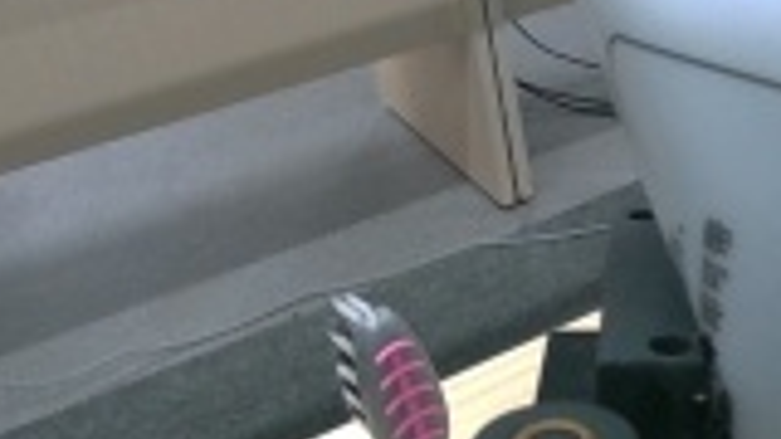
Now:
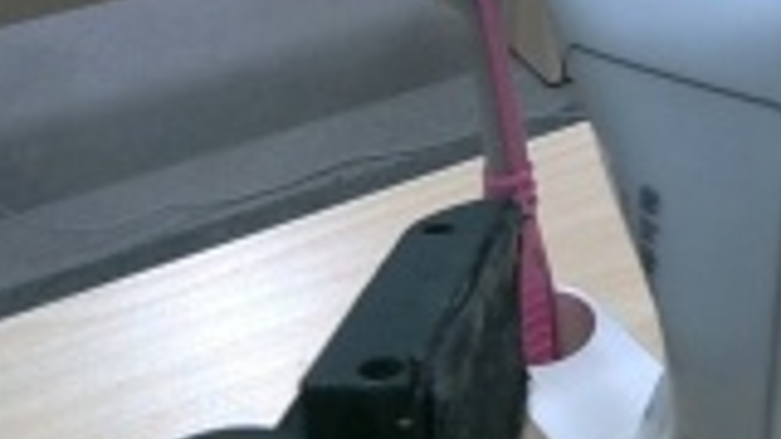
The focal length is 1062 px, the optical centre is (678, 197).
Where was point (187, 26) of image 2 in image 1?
[140, 162]
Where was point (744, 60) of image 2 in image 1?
moved
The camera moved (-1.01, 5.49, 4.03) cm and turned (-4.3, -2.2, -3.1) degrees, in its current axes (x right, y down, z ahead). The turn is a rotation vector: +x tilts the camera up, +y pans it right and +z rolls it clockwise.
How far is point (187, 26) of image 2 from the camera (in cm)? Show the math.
Match in image 1: (140, 162)
Lens distortion: small
Corrected for the turn = (140, 162) rotated by (4.3, 2.2, 3.1) degrees = (192, 56)
Disparity in y = 56 - 26 = 30 px
Pixels from centre = 56 - 197 = -141 px
Depth = (focal length * move down - pixels from centre * move ahead) / disparity = (1062 * 5.49 - (-141) * 4.03) / 30 = (5830.38 - (-568.23)) / 30 = 6398.61 / 30 = 213.3 cm
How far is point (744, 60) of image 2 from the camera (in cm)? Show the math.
Match in image 1: it moved, so can't triangulate
Depth ≈ 6.8 cm
